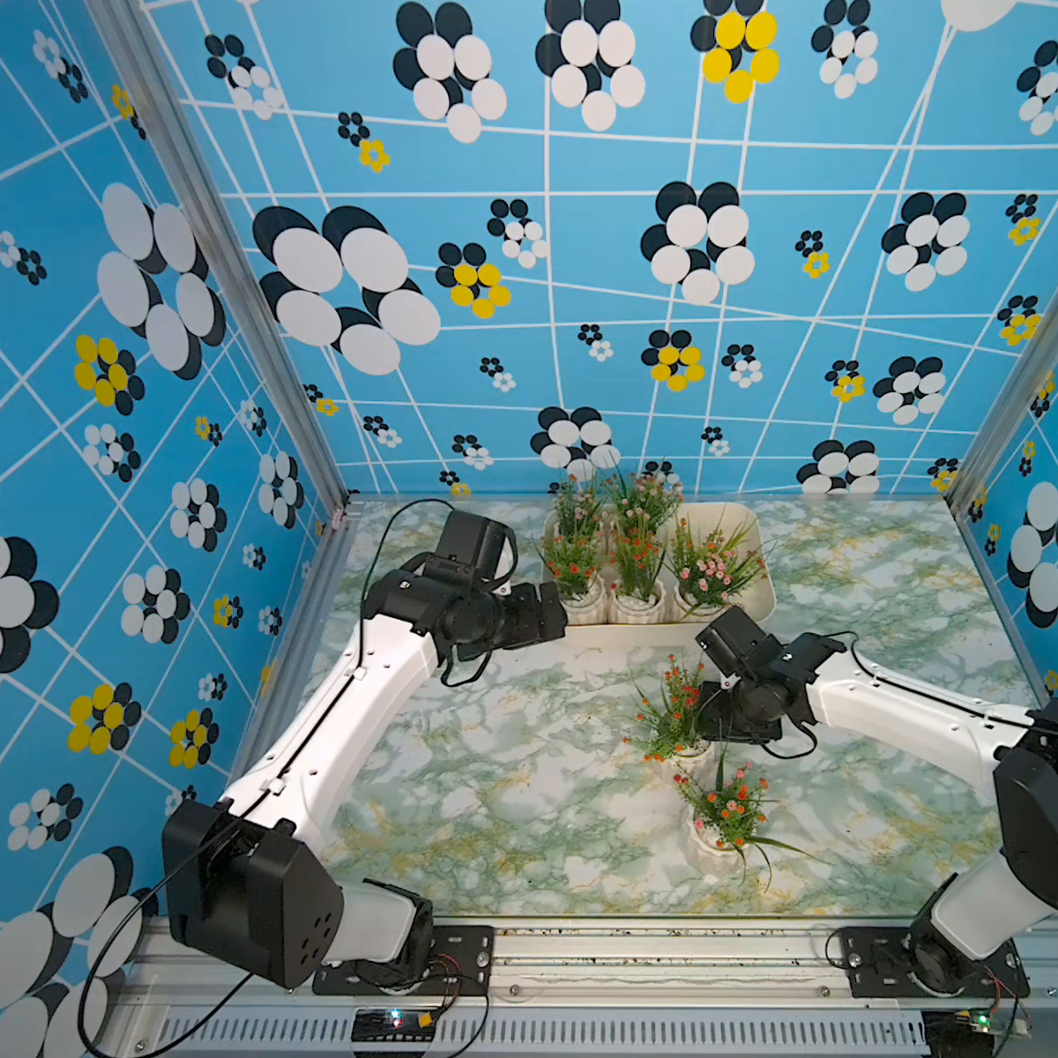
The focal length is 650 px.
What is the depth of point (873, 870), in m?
0.821
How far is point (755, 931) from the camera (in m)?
0.784
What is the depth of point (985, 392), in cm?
109.1
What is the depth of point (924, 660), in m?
1.011
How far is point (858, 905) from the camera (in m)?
0.796
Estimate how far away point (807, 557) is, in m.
1.142
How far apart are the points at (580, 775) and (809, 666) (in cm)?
41.2
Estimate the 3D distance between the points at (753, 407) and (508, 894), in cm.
82.9
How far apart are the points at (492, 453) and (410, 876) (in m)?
0.708
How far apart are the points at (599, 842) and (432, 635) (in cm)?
45.0
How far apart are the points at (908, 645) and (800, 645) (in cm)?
47.4
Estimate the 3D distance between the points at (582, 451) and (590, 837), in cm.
65.8
